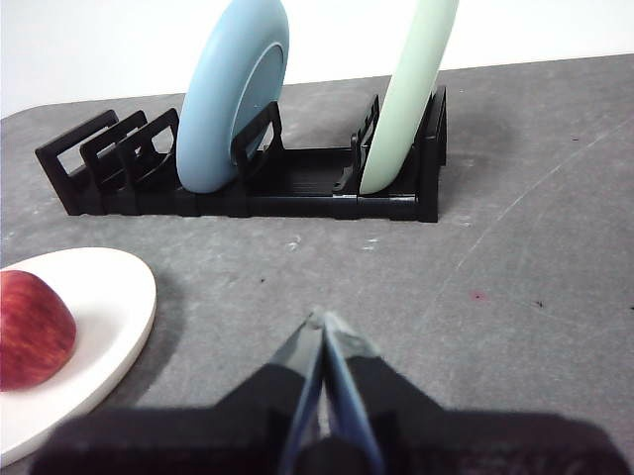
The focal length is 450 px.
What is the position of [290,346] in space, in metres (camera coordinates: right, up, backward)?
(-0.008, -0.026, -0.104)

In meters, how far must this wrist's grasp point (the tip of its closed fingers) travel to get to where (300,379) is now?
0.045

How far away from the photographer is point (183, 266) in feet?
1.259

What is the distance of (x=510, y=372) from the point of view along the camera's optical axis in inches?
9.79

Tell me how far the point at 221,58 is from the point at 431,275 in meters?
0.223

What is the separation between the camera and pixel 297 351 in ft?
0.333

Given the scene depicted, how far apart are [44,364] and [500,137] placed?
464mm

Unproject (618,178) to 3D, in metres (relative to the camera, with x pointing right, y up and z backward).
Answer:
(0.253, 0.050, -0.387)

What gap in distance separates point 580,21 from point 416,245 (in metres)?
0.519

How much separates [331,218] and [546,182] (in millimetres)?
195

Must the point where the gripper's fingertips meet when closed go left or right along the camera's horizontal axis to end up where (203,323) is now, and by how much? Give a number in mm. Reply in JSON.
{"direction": "left", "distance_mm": 87}

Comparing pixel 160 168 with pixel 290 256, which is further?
pixel 160 168

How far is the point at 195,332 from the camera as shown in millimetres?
315

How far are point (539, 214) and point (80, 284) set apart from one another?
37.8 cm

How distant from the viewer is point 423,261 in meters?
0.339

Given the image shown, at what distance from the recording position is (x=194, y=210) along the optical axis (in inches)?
17.65

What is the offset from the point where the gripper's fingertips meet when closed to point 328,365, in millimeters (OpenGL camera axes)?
(1, -6, 22)

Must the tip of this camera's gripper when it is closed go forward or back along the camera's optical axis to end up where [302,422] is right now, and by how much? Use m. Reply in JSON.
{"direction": "back", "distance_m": 0.044}

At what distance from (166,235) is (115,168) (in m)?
0.139

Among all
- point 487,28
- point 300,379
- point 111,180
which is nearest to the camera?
point 300,379

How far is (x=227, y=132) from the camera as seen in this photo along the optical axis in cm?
37.9

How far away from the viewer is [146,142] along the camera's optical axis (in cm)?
47.2

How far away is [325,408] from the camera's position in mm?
244

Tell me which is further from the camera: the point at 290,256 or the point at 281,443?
the point at 290,256

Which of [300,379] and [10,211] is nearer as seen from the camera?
[300,379]

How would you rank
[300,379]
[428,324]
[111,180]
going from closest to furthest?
1. [300,379]
2. [428,324]
3. [111,180]

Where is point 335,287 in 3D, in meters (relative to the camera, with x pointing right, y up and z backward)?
(0.008, -0.038, -0.331)
